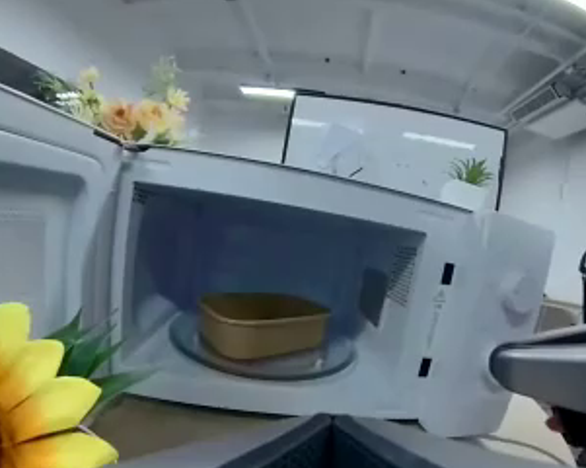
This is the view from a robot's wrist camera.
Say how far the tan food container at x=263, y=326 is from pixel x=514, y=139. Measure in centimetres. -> Roughly 557.8 centimetres
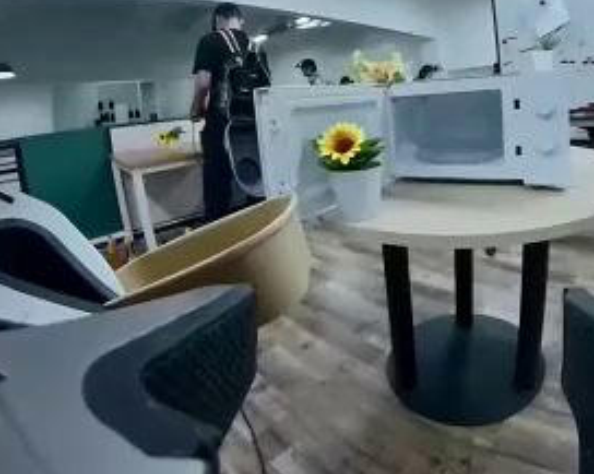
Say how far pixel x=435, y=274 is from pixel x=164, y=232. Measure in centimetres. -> Roughly 216.5 centimetres
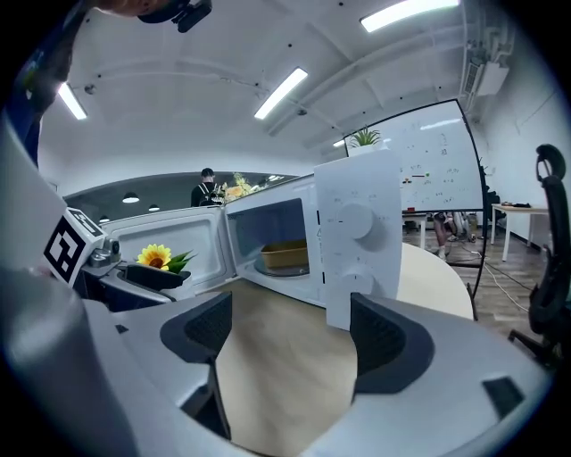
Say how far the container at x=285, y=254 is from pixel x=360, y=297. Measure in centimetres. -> Roughly 29.8 centimetres
